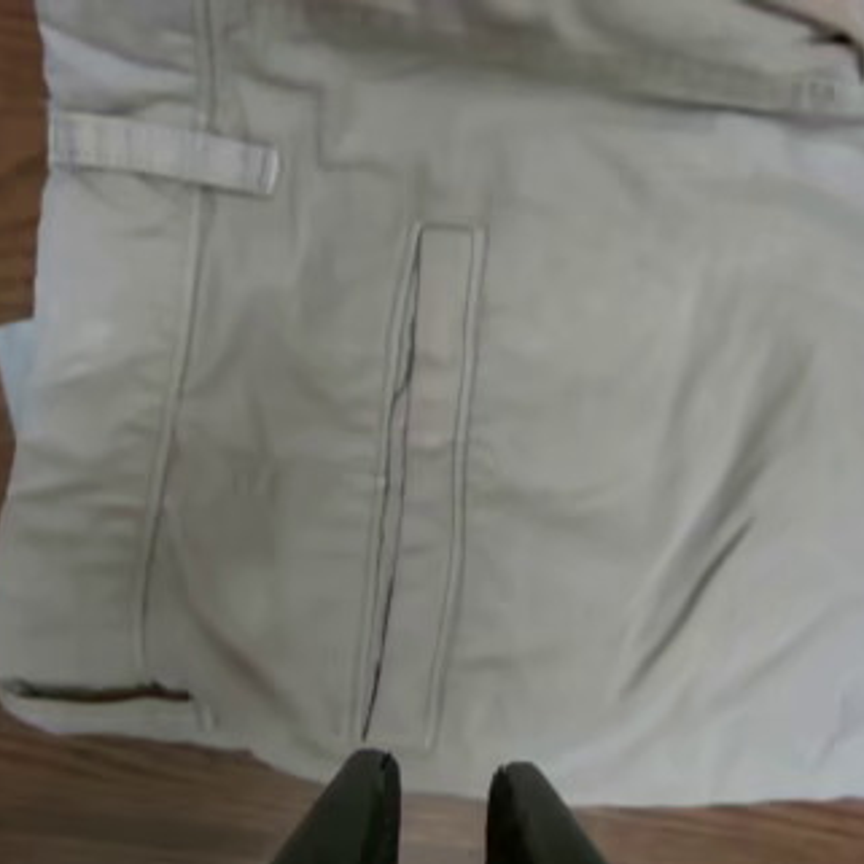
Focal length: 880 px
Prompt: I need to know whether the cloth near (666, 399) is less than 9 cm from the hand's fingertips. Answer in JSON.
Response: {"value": false}

